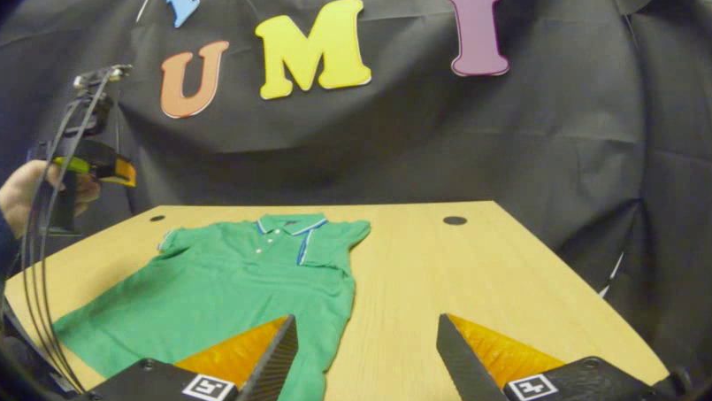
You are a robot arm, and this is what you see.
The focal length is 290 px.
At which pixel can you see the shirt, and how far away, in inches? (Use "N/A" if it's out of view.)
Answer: (x=214, y=286), 15 in
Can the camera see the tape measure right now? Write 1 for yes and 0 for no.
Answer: 0
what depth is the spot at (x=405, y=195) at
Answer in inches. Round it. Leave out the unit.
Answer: 30
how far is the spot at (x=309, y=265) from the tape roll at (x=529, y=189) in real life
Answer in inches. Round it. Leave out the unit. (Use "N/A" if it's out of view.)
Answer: N/A
